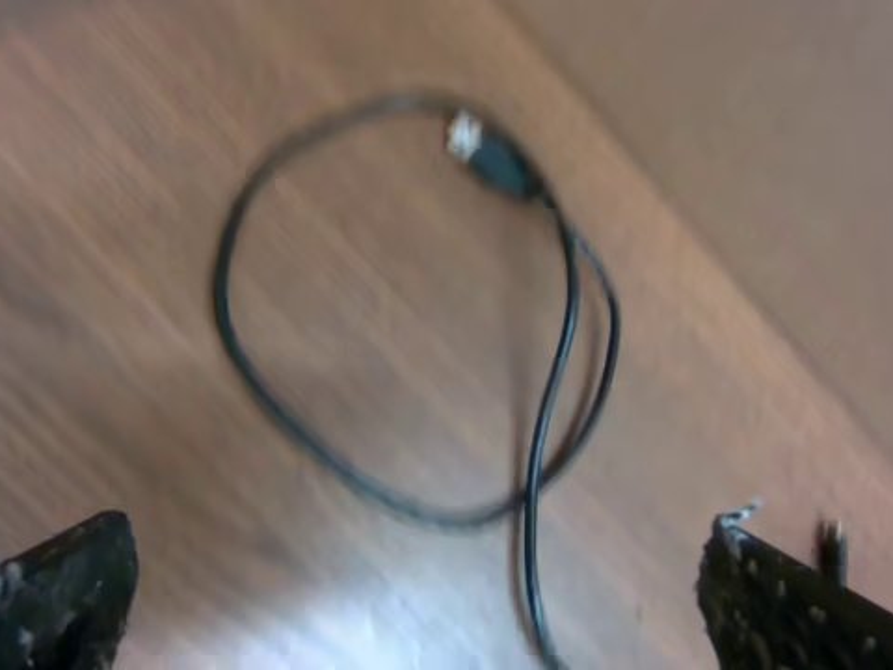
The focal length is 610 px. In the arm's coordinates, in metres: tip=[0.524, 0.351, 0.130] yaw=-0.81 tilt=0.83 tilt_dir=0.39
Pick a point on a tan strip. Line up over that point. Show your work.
Tan strip: at (715, 272)
Going straight down, the gripper lands at: (286, 534)
Error right in the image ~ 0.217 m
Error up in the image ~ 0.134 m
Image right, in the arm's axes = (cos(yaw), sin(yaw)) = (cos(-0.81), sin(-0.81)) = (0.689, -0.724)
Image up, in the arm's axes = (-sin(yaw), cos(yaw)) = (0.724, 0.689)
Move = error right * image right + error up * image up = 0.217 * (0.689, -0.724) + 0.134 * (0.724, 0.689) = (0.247, -0.065) m
New position = tip + move = (0.524, 0.351) + (0.247, -0.065) = (0.771, 0.286) m
Length of the move = sqrt(0.247**2 + (-0.065)**2) = 0.255 m
Lined up before the move (within 0.02 m)? 0.255 >= 0.02, so no
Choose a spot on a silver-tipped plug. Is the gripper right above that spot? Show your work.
Silver-tipped plug: at (466, 136)
Going straight down, the gripper lands at: (286, 534)
Error right in the image ~ 0.070 m
Error up in the image ~ 0.179 m
Image right, in the arm's axes = (cos(yaw), sin(yaw)) = (cos(-0.81), sin(-0.81)) = (0.689, -0.724)
Image up, in the arm's axes = (-sin(yaw), cos(yaw)) = (0.724, 0.689)
Move = error right * image right + error up * image up = 0.070 * (0.689, -0.724) + 0.179 * (0.724, 0.689) = (0.178, 0.073) m
New position = tip + move = (0.524, 0.351) + (0.178, 0.073) = (0.702, 0.424) m
Length of the move = sqrt(0.178**2 + 0.073**2) = 0.192 m
Lined up (within 0.02 m)? 0.192 >= 0.02, so no
